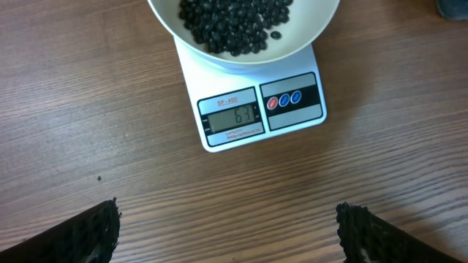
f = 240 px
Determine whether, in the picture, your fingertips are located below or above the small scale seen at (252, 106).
Below.
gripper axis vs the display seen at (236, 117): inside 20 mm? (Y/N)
N.
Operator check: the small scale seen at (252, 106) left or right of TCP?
Right.
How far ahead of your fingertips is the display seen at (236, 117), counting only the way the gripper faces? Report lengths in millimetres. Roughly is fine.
180 mm.
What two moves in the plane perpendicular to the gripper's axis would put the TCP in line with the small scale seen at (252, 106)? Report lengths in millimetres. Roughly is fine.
Right by 21 mm / down by 21 mm.
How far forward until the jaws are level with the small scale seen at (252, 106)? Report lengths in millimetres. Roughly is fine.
186 mm.
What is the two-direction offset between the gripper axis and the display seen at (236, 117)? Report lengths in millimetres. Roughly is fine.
Right by 2 mm / down by 32 mm.
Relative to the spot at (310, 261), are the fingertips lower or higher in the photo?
Higher.
